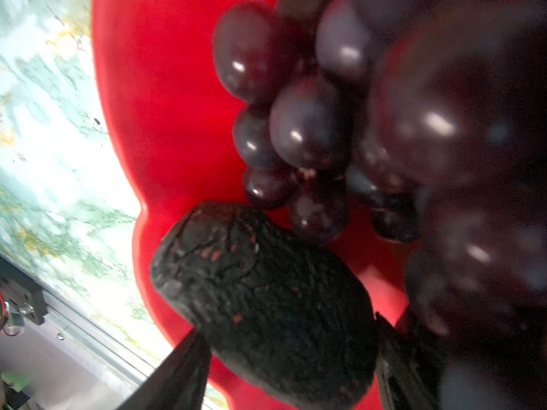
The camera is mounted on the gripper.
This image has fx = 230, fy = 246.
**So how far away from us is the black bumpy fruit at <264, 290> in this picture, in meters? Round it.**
Estimated at 0.07 m.

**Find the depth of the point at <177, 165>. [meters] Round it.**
Looks like 0.08 m.

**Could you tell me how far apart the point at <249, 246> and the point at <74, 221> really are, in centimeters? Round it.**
Estimated: 21 cm.

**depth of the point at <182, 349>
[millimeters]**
Approximately 75 mm.

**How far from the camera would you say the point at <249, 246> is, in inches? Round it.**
The point at <249, 246> sits about 3 in away.

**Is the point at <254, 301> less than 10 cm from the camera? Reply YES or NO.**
YES

